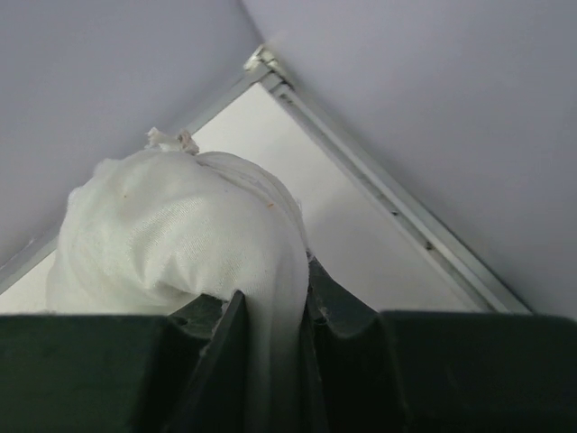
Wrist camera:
> Length of the straight line joining the surface at (410,87) and the surface at (534,42)?
approx 4.6 inches
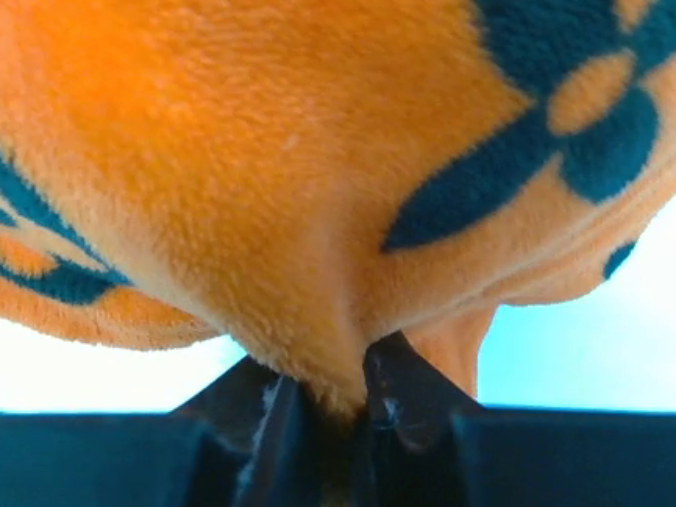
> Length of the straight line joining the surface at (366,113) and the surface at (389,334)?
approx 1.7 inches
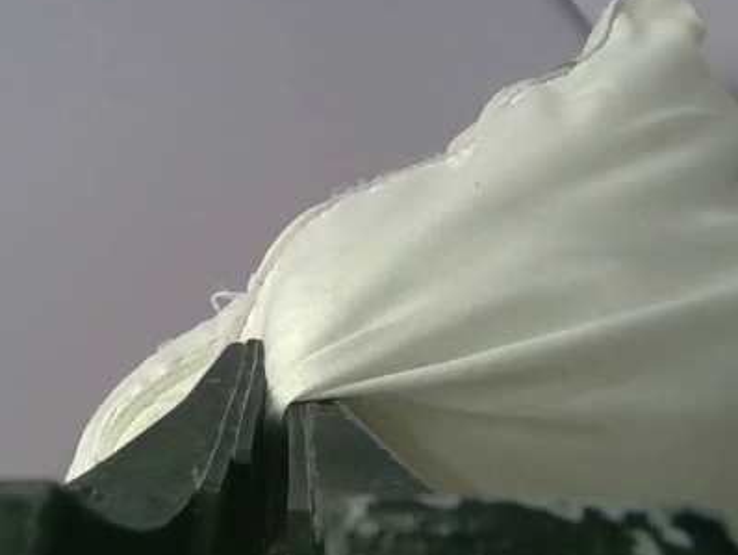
> Length of the straight line joining the surface at (648,238) and the surface at (638,177)?
approx 0.6 inches
